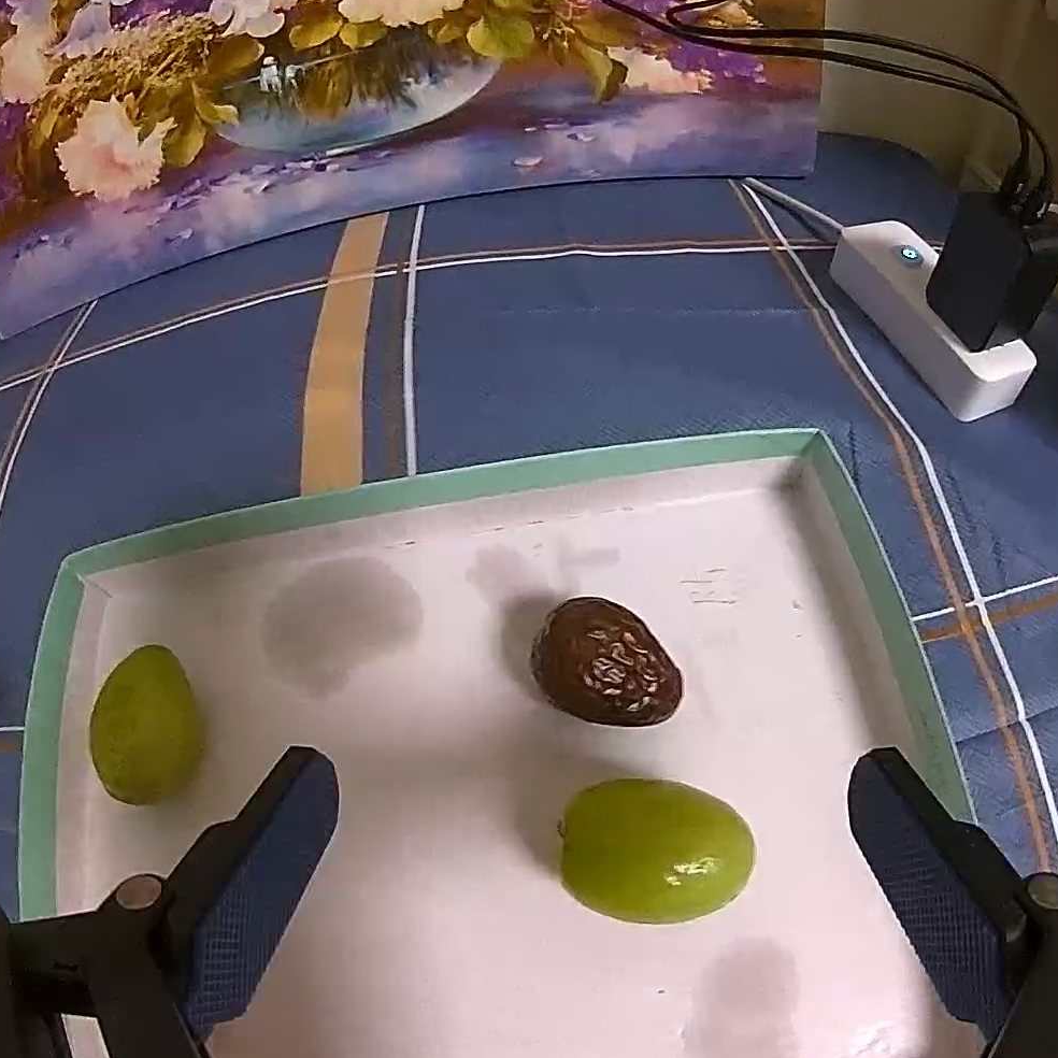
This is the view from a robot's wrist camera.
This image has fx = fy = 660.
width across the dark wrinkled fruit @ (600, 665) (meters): 0.045
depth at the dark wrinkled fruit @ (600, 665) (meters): 0.183
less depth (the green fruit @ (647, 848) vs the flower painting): green fruit
